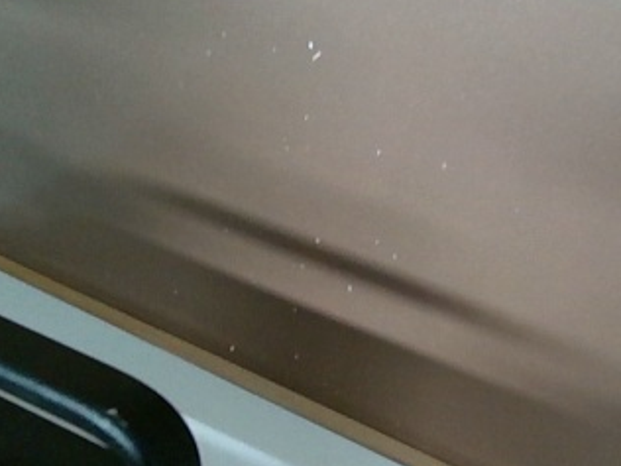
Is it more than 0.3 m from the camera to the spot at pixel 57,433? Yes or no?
No
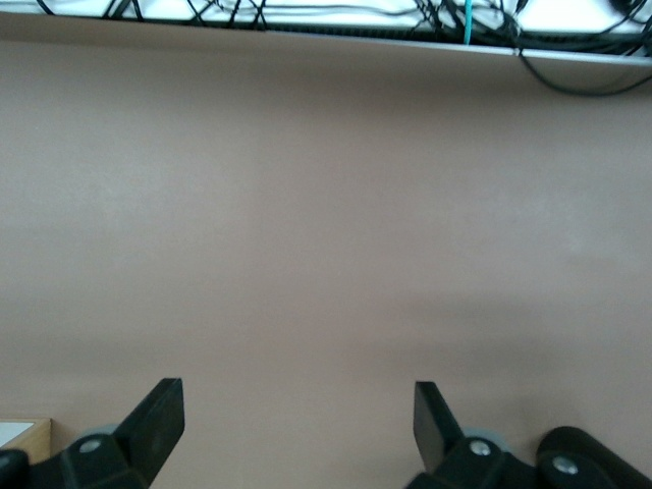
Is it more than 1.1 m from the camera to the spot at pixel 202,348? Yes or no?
No
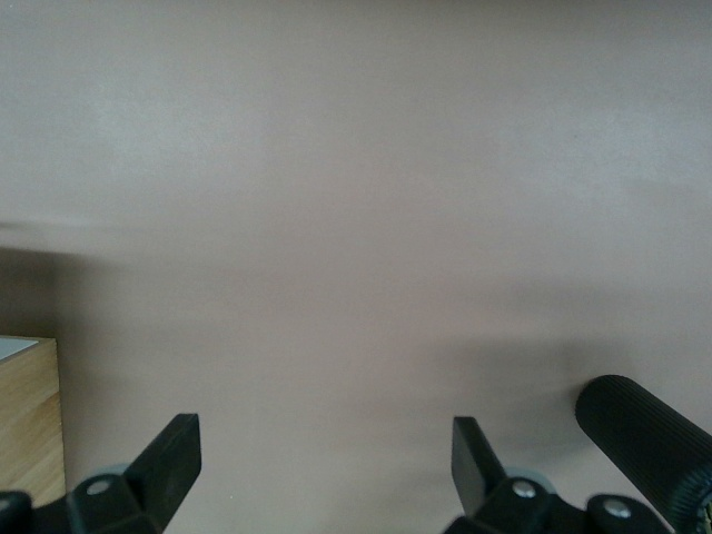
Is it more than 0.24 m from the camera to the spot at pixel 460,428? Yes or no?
No
